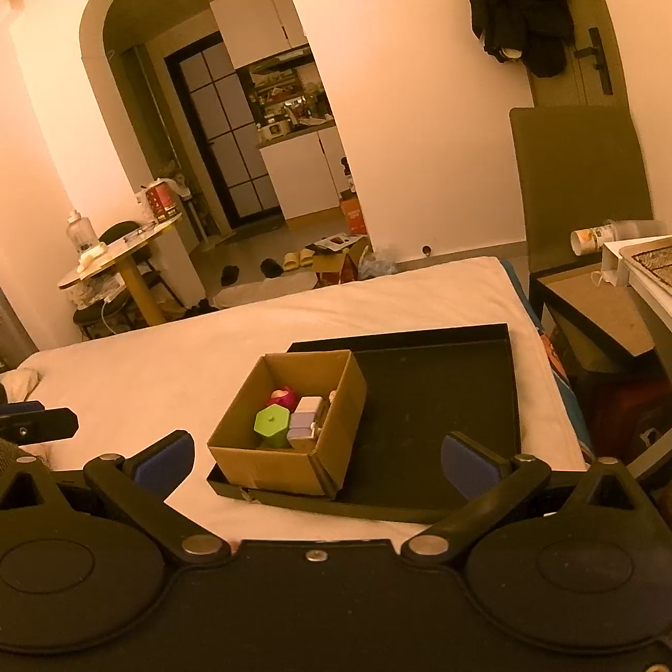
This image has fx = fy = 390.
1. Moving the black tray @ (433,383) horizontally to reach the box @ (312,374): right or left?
Left
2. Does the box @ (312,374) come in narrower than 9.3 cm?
No
